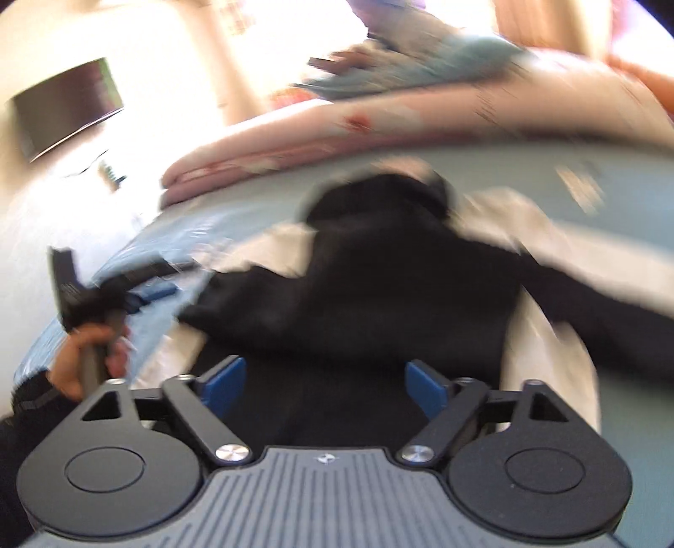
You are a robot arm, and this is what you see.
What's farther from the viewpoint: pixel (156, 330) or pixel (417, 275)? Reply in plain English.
Pixel (156, 330) is the more distant one.
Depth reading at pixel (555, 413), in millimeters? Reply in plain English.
Roughly 65 mm from the viewpoint.
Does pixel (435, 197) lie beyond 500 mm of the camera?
No
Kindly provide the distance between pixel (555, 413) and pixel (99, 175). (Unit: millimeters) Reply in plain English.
Somewhere around 2019 mm.
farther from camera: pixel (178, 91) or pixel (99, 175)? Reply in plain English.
Pixel (178, 91) is farther.
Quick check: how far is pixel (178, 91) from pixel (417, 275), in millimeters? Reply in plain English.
That's roughly 2354 mm.
